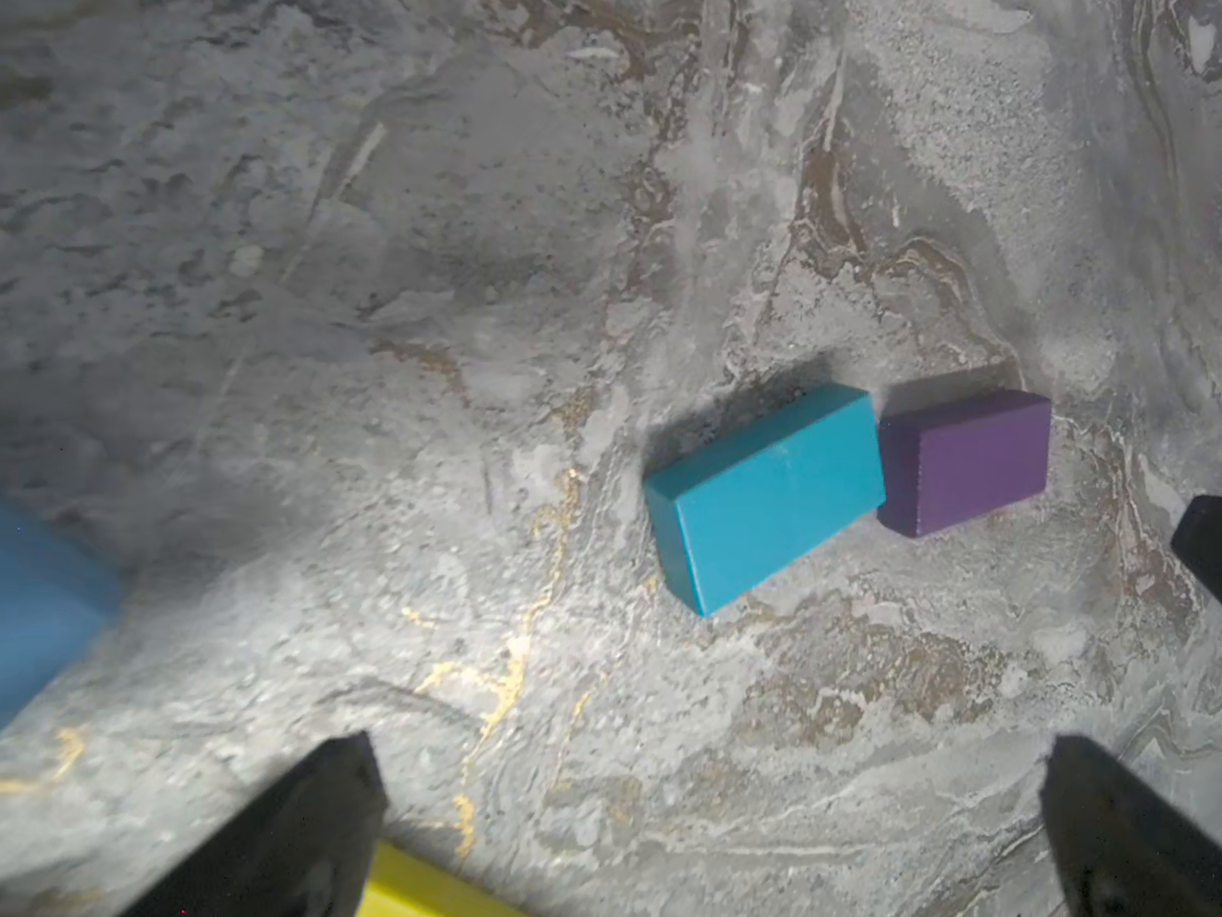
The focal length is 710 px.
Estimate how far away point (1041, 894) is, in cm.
29.3
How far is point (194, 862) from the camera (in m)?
0.07
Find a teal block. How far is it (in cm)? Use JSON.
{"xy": [763, 496], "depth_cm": 16.0}
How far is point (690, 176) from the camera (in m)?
0.16
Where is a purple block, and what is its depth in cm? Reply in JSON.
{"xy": [960, 452], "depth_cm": 19.6}
